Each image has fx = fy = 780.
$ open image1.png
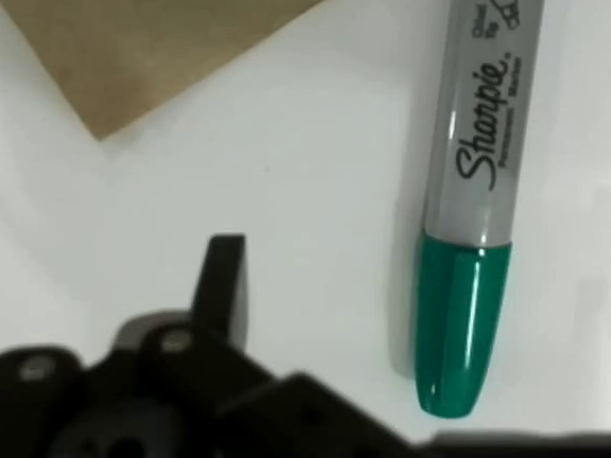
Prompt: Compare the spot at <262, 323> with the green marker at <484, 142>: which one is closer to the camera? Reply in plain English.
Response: The green marker at <484, 142>, by the look of it.

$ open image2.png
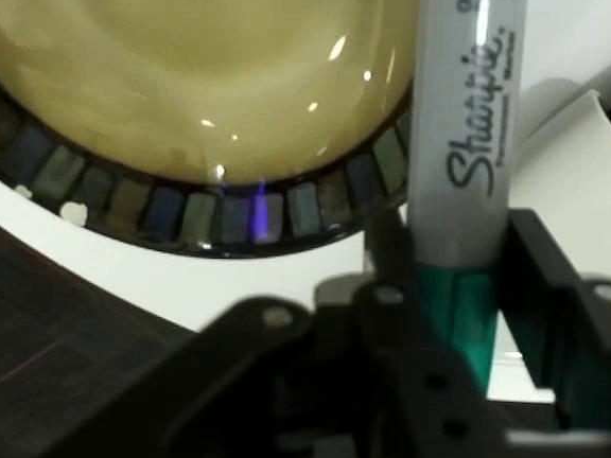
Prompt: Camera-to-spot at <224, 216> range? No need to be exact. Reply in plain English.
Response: Maybe 30 centimetres.

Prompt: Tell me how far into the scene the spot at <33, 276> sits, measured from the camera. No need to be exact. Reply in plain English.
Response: Close to 177 centimetres.

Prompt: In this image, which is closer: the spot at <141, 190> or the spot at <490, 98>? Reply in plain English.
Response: The spot at <490, 98>.

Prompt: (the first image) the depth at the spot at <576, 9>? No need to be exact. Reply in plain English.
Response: The camera is 19 centimetres from the spot at <576, 9>.

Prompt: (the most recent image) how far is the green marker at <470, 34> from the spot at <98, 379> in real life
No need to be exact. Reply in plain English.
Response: ~203 centimetres

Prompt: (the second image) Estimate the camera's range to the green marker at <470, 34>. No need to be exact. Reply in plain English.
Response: The depth is 14 centimetres.

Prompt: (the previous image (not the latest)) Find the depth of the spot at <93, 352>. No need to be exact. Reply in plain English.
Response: 23 centimetres, roughly.

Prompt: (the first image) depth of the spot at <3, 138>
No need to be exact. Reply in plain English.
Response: The spot at <3, 138> sits about 20 centimetres away.

